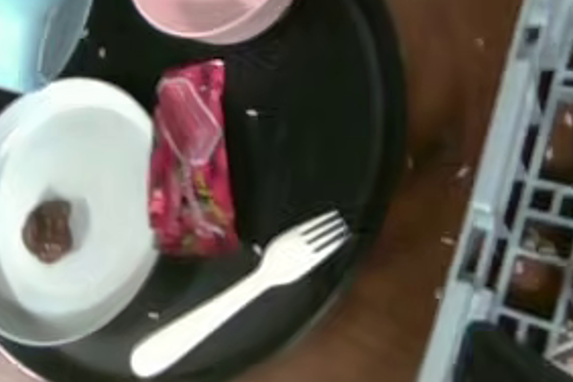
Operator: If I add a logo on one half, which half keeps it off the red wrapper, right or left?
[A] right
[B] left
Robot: [A]
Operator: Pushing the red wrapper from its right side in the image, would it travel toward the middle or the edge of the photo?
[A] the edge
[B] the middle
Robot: [A]
